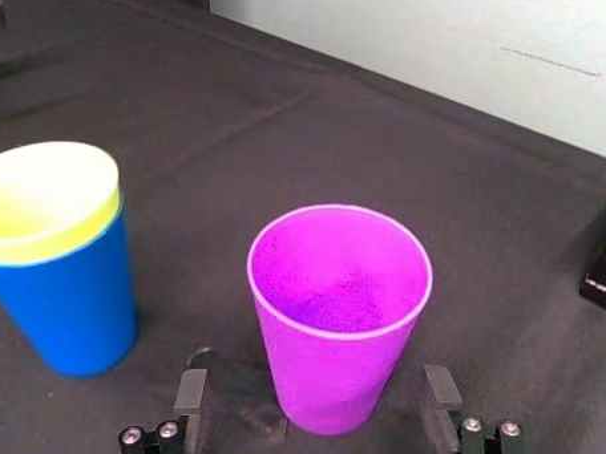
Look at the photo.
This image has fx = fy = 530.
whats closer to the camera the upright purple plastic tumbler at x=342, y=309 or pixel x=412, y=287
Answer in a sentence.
For the upright purple plastic tumbler at x=342, y=309 versus pixel x=412, y=287, closer to the camera is pixel x=412, y=287.
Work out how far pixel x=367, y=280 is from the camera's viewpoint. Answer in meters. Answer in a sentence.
Along the camera's viewing axis, pixel x=367, y=280 is 0.224 meters out.
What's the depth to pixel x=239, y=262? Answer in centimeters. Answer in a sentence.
The camera sees pixel x=239, y=262 at a depth of 30.2 centimeters.
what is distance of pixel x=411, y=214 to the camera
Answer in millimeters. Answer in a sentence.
Pixel x=411, y=214 sits 338 millimeters from the camera.
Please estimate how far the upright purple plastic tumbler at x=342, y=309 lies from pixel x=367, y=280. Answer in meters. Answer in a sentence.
The vector from the upright purple plastic tumbler at x=342, y=309 to pixel x=367, y=280 has a length of 0.024 meters.
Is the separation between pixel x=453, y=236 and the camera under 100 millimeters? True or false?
false
